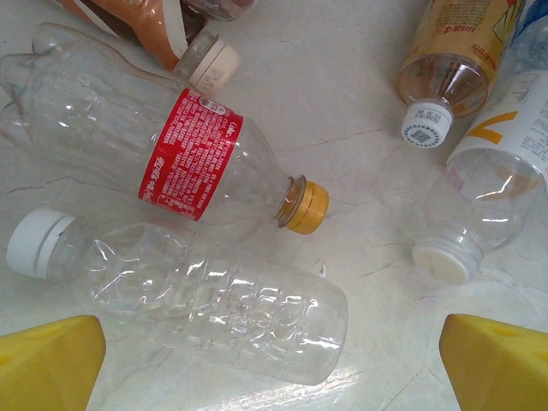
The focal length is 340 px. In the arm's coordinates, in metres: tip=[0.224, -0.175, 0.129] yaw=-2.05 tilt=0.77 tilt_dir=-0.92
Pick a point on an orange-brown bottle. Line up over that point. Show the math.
Orange-brown bottle: pixel (449, 68)
Where the gripper would land: (218, 315)
Error right in the image ≈ 0.152 m
Error up in the image ≈ 0.154 m
Image right, in the arm's axes = (cos(yaw), sin(yaw)) = (cos(-2.05), sin(-2.05)) = (-0.461, -0.887)
Image up, in the arm's axes = (-sin(yaw), cos(yaw)) = (0.887, -0.461)
Move = error right × image right + error up × image up = 0.152 × (-0.461, -0.887) + 0.154 × (0.887, -0.461) = (0.067, -0.206) m
Target = tip + move = (0.224, -0.175) + (0.067, -0.206) = (0.291, -0.381) m
Distance to move = √(0.067² + (-0.206)²) = 0.217 m
Already lined up (within 0.02 m)? 0.217 ≥ 0.02, so no
